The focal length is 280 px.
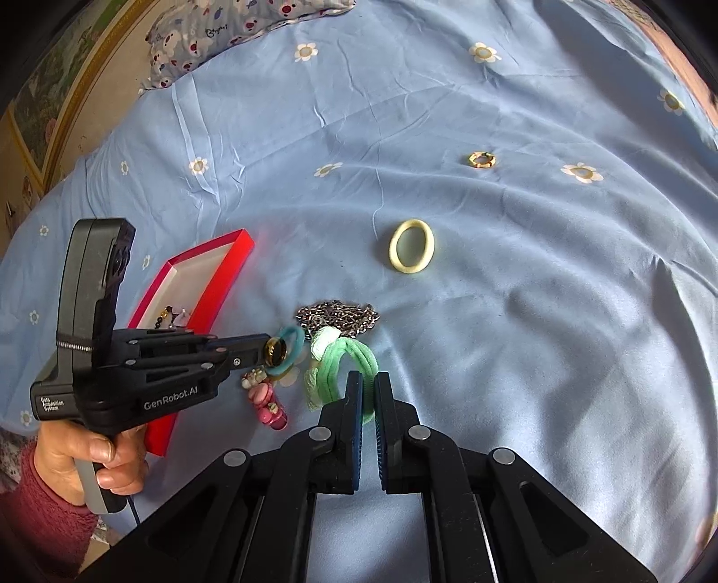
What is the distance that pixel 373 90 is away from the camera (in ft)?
1.154

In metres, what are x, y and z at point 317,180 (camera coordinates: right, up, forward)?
(-0.067, 0.182, 0.358)

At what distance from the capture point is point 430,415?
0.124 meters

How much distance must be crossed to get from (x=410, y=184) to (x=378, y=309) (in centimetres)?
13.9

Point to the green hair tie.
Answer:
[346,363]

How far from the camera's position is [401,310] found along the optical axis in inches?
6.93

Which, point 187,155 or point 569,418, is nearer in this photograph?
point 569,418

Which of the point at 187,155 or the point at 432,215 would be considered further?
the point at 187,155

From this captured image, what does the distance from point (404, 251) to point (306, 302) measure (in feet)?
0.290

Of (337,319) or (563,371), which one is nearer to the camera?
(563,371)

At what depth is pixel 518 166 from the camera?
21.8 centimetres

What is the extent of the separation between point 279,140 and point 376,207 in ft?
1.094

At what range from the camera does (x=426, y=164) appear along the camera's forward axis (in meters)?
0.280

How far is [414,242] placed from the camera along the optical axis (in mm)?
193

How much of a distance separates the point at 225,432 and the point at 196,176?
541 millimetres

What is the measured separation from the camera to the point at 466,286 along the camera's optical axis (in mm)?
166

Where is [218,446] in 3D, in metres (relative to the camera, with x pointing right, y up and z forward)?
(-0.103, -0.098, 0.157)

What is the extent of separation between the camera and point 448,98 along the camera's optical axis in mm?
309
